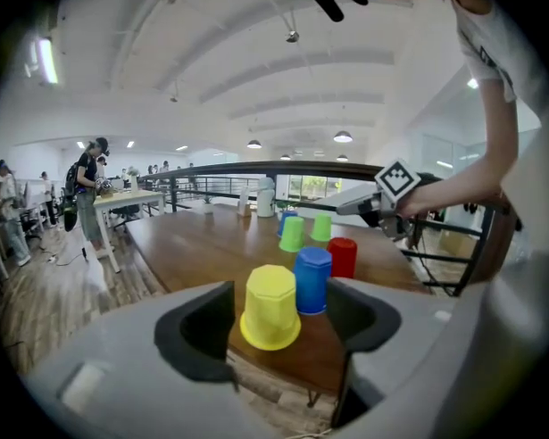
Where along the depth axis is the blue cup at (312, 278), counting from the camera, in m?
The distance from the camera to the blue cup at (312, 278) comes out to 0.158 m.
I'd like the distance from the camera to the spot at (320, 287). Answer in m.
The depth of the spot at (320, 287) is 0.159 m.
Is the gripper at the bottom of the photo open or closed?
It is open.
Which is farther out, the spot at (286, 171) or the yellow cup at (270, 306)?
Looking at the spot at (286, 171) and the yellow cup at (270, 306), the one further back is the spot at (286, 171).
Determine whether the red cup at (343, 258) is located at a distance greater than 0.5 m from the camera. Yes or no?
No.
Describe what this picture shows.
A gripper is in front of several colorful upside-down cups on a brown table, with a person's arm and another gripper device at the right and people in a large white room behind.
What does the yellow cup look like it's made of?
It looks like it is made of plastic.
